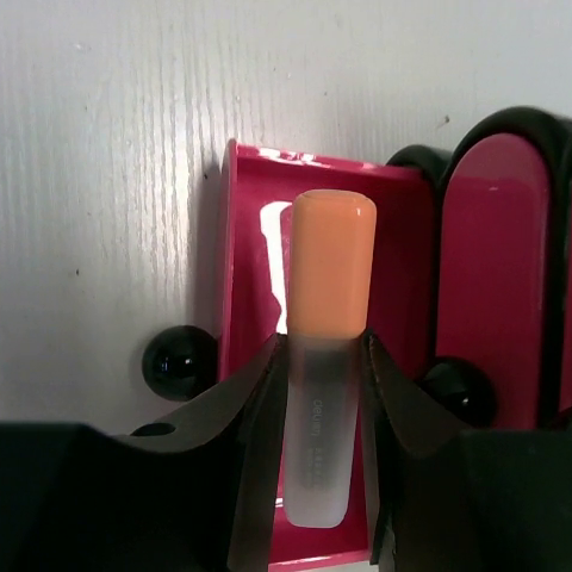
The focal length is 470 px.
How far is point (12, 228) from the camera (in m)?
0.176
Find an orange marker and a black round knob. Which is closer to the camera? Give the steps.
Orange marker: at (333, 221), depth ≈ 12.9 cm
Black round knob: at (179, 364), depth ≈ 17.6 cm
Depths: 12.9 < 17.6
Closer: orange marker
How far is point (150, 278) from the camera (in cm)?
19.9
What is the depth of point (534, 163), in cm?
13.9
